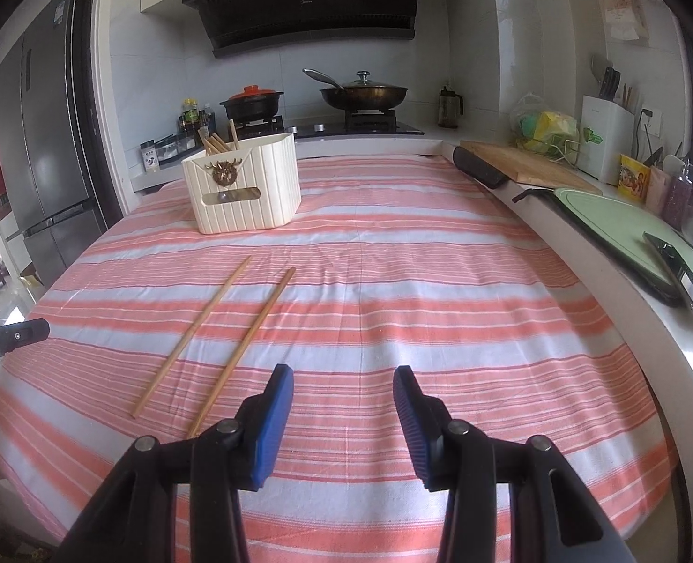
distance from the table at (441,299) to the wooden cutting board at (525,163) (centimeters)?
approx 40.7 centimeters
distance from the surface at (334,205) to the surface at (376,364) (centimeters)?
approx 30.7 centimeters
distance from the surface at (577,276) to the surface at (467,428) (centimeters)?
approx 31.1 centimeters
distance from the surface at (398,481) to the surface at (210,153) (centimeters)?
approx 52.1 centimeters
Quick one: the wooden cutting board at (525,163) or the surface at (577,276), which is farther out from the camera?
I'd go with the wooden cutting board at (525,163).
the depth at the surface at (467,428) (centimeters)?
7.3 centimeters from the camera.
